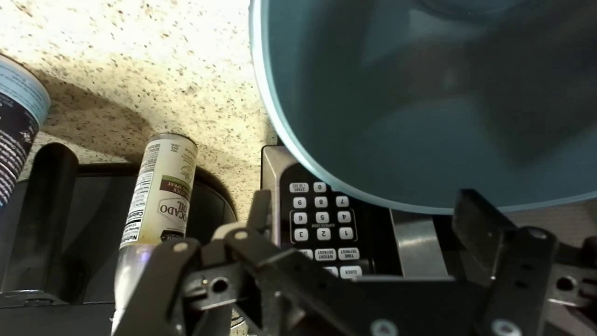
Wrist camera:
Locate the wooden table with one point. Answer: I don't see the wooden table anywhere in the frame.
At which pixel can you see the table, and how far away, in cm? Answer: (195,56), 26 cm
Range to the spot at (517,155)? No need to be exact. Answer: Its depth is about 22 cm.
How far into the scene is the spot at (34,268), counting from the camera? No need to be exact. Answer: 27 cm or so.
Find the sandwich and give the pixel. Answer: The camera can't see the sandwich from here.
